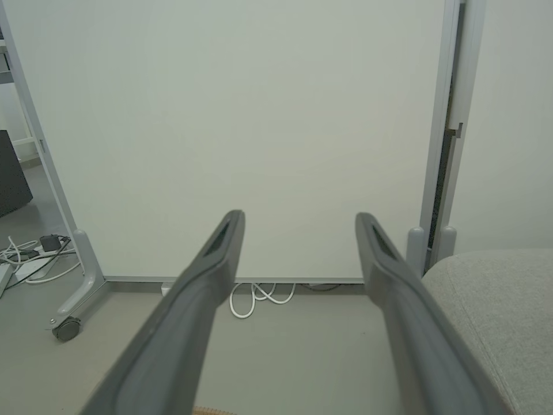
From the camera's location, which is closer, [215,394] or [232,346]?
[215,394]

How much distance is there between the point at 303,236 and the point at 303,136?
26.8 cm

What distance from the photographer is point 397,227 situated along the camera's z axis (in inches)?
28.01

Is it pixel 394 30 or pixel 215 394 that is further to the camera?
pixel 215 394

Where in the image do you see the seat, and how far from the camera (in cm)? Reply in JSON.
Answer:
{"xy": [523, 300], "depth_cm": 29.7}

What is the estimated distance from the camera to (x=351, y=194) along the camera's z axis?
693 mm

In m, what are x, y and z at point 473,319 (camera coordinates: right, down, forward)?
(0.231, 0.133, 0.307)

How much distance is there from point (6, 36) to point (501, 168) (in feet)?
3.95

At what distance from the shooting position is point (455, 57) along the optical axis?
1.786 feet

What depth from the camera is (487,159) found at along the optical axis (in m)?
0.60

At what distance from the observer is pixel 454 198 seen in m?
0.66

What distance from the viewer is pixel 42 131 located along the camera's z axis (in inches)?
29.74

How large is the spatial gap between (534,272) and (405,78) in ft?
1.43

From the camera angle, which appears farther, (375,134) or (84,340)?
(84,340)

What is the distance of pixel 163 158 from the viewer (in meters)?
0.73

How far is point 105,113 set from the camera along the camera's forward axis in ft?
2.32

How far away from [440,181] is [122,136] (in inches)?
31.33

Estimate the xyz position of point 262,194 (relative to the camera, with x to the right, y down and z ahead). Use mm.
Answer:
(-35, -33, 730)
